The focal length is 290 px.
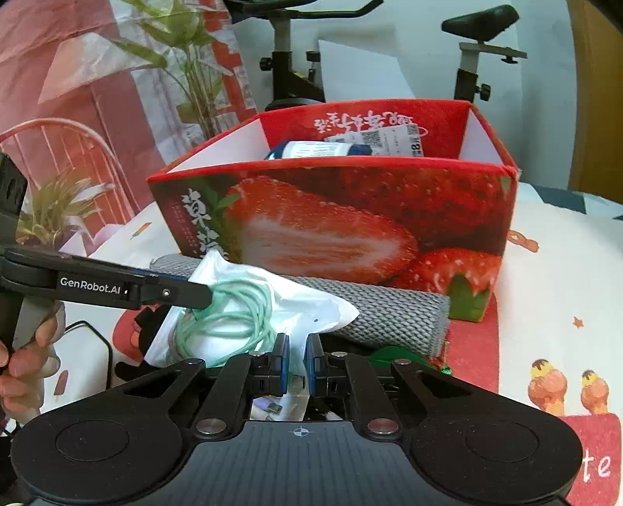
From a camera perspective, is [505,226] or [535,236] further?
[535,236]

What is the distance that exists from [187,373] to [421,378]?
0.245 ft

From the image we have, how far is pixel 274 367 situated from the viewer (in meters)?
0.103

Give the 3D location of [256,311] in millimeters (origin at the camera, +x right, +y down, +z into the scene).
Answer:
(-36, 38, 184)

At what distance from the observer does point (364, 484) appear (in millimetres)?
41

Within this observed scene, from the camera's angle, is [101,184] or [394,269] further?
[101,184]

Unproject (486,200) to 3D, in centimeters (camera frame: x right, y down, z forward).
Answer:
(9.8, -3.1, 14.1)

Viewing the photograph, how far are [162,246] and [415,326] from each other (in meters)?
0.379

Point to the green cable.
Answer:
[229,316]

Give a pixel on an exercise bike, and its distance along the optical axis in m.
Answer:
(475, 50), 0.561 m

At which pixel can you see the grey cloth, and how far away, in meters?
[390,316], 0.174 meters

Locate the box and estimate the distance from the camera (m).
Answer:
(350, 218), 0.188 m

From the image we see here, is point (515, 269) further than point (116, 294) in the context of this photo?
Yes

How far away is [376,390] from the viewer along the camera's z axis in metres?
0.075

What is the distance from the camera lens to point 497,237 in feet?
0.495

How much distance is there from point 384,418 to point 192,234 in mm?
257

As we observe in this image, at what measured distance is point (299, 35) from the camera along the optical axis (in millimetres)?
965

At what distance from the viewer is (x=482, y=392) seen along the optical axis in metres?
0.066

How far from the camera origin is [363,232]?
191mm

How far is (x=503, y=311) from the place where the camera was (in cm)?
20.2

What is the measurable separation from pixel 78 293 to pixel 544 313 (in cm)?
32.5
